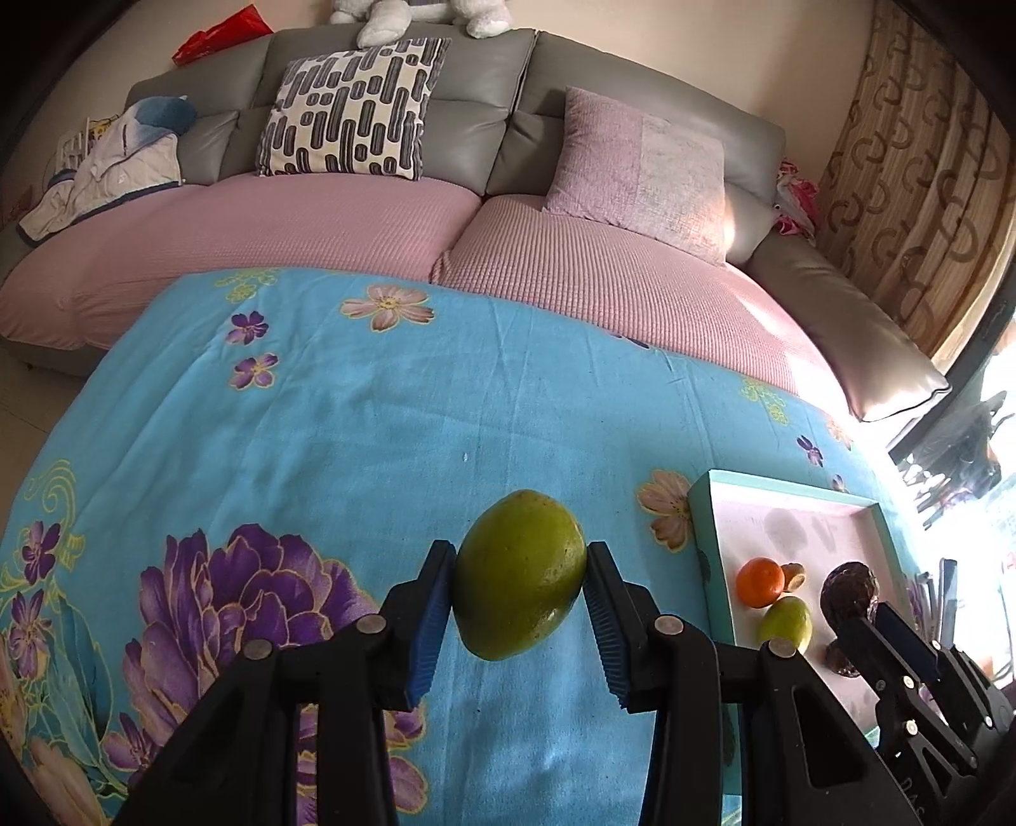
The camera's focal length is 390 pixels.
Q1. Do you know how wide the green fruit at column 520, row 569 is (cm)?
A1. ~3.5 cm.

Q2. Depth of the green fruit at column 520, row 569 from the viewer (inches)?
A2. ~3.9 in.

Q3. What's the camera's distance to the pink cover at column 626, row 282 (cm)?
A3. ~49.2 cm.

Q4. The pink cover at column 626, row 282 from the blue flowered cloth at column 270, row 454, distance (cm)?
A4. ~47.8 cm.

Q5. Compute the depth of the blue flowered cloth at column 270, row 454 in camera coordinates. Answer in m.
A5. ~0.217 m.

